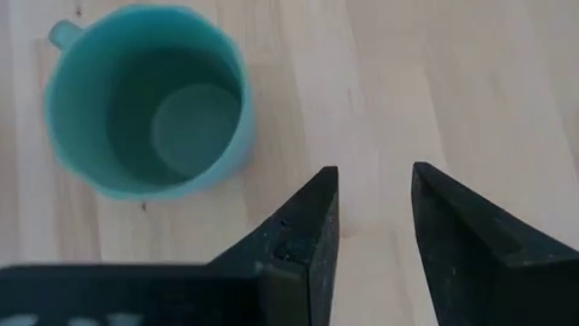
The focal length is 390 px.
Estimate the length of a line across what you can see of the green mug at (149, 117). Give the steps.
Physical size: about 8.9 cm
Edge pixels: (131, 6), (163, 199)
Size in pixels = sqrt((163 - 131)^2 + (199 - 6)^2) = 196 px
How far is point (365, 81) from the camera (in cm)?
28.2
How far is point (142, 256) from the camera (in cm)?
24.8
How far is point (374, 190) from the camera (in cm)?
26.7
